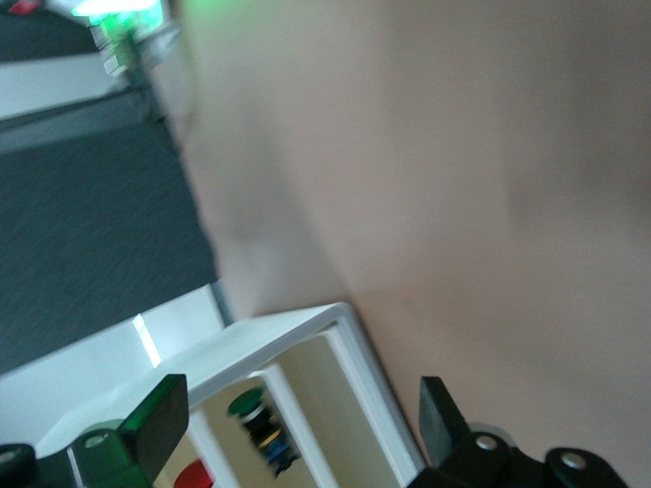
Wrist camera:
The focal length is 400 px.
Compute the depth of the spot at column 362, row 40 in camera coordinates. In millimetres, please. 229 mm
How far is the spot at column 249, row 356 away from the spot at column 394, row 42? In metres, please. 0.236 m
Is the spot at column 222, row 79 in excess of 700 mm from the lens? no
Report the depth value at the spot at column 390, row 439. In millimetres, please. 350 mm
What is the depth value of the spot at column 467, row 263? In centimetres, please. 22.7 cm
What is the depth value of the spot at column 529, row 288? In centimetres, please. 19.9 cm
